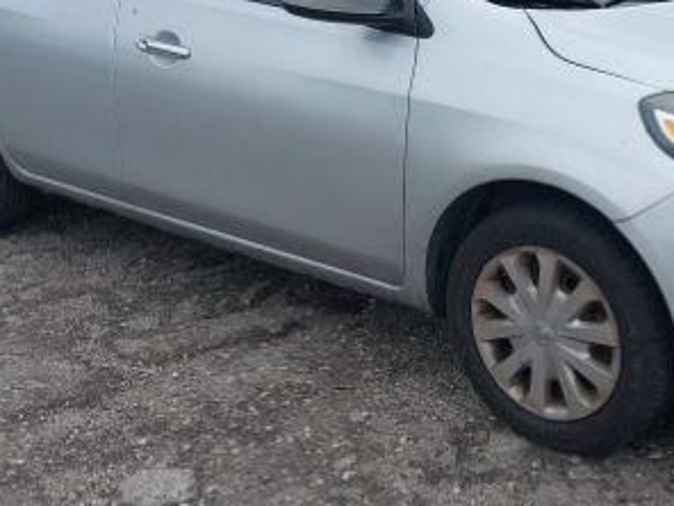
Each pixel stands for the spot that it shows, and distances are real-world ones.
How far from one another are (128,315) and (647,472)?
6.23 ft

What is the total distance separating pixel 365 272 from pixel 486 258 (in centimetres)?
50

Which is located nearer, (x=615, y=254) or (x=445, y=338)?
(x=615, y=254)

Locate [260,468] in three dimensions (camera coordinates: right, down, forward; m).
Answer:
(-0.19, 0.55, 3.34)

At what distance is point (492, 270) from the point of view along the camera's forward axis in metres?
3.25

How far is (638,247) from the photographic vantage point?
291 cm

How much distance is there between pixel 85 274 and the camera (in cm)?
473

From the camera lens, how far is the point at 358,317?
13.9ft

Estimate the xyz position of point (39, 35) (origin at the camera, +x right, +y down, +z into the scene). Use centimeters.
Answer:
(-101, -74, 441)

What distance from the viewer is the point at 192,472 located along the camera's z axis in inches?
132

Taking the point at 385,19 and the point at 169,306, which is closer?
the point at 385,19

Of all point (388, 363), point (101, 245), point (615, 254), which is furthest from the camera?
point (101, 245)

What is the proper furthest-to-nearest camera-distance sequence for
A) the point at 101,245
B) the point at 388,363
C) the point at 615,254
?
the point at 101,245 → the point at 388,363 → the point at 615,254

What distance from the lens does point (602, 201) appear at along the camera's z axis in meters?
2.94

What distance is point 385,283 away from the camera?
11.9 ft

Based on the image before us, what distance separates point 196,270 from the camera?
15.4 ft

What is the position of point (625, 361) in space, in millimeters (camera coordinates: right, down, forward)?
(689, 260, 3028)

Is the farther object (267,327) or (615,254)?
(267,327)

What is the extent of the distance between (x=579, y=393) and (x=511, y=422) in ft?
0.85

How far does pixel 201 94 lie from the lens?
386 centimetres

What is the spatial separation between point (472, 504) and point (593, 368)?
444mm

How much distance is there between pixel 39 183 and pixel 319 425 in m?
1.72

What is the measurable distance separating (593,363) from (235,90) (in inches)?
53.3
